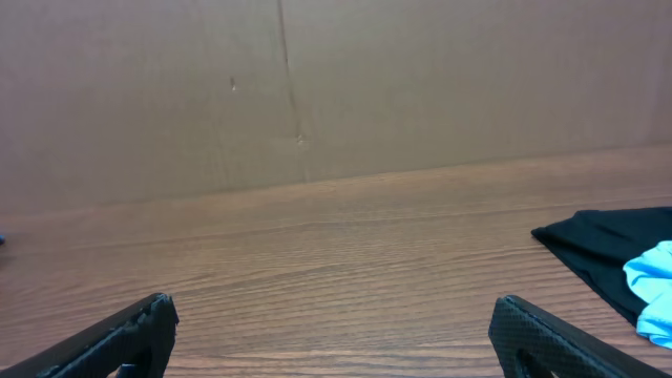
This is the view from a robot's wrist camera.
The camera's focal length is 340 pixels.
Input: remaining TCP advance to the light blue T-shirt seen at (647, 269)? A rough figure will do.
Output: 18 cm
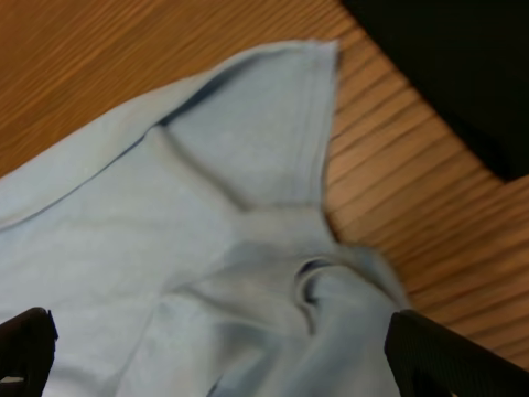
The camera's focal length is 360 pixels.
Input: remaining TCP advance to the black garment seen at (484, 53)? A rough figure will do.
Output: 10 cm
